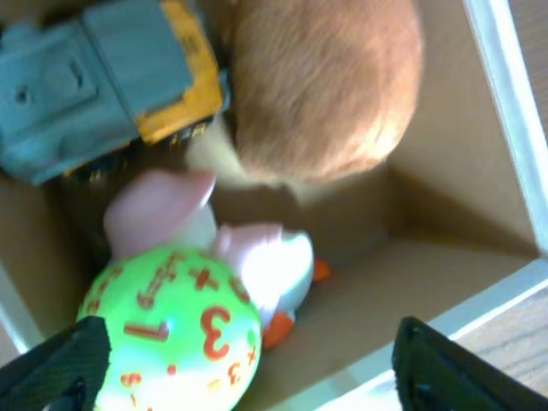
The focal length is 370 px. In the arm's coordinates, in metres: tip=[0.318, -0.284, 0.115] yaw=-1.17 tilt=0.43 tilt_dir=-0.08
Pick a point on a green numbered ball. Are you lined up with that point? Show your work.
Green numbered ball: at (169, 298)
Going straight down, the gripper lands at: (224, 302)
Error right in the picture ≈ -0.018 m
Error up in the picture ≈ 0.002 m
Picture right, in the arm's axes = (cos(yaw), sin(yaw)) = (cos(-1.17), sin(-1.17)) = (0.390, -0.921)
Picture up, in the arm's axes = (-sin(yaw), cos(yaw)) = (0.921, 0.390)
Move = error right × picture right + error up × picture up = -0.018 × (0.390, -0.921) + 0.002 × (0.921, 0.390) = (-0.005, 0.017) m
Target = tip + move = (0.318, -0.284) + (-0.005, 0.017) = (0.313, -0.267) m
Distance to move = √((-0.005)² + 0.017²) = 0.018 m
Lined up (within 0.02 m)? 0.018 < 0.02, so yes
